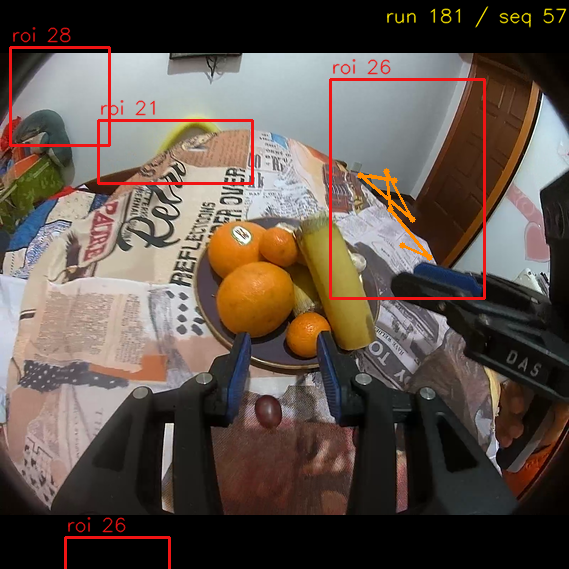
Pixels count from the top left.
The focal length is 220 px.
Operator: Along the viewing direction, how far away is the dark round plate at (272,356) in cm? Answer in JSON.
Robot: {"result_cm": 16.6}
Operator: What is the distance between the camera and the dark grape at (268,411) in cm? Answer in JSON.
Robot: {"result_cm": 13.6}
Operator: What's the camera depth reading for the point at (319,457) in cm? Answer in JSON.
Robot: {"result_cm": 12.3}
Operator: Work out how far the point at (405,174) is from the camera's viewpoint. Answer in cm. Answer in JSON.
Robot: {"result_cm": 174.0}
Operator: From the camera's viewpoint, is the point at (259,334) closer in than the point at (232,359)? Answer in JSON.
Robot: {"result": false}
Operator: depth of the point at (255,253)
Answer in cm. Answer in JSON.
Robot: {"result_cm": 17.7}
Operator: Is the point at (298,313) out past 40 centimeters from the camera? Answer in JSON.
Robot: {"result": false}
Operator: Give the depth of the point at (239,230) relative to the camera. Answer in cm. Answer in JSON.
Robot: {"result_cm": 18.3}
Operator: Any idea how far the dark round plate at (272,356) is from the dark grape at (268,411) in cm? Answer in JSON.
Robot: {"result_cm": 4.5}
